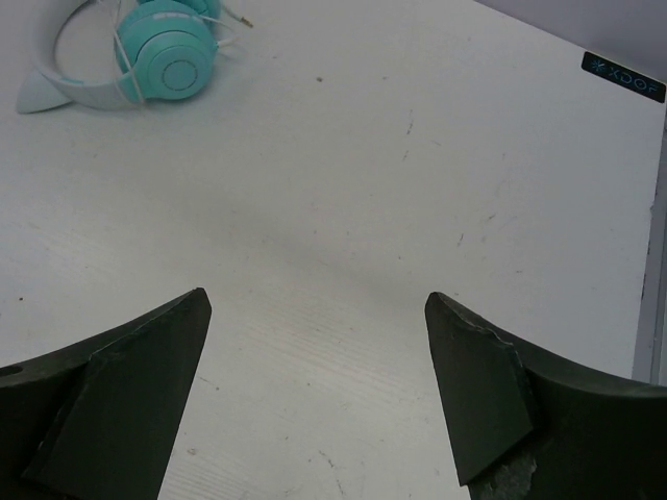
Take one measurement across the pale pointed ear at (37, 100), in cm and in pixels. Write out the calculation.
Real size ≈ 3.7 cm
Endpoints: (27, 113), (52, 84)
Size in the image = √((52 - 27)² + (113 - 84)²) = 38 px
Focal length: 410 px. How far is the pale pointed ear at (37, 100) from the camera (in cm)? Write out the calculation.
Distance = focal length × real size / size in the image = 410 × 3.7 / 38 = 39.9 cm
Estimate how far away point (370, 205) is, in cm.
39.7
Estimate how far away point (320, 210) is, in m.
0.389
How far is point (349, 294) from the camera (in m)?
0.364
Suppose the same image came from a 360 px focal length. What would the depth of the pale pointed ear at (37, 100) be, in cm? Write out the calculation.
Distance = focal length × real size / size in the image = 360 × 3.7 / 38 = 35.1 cm
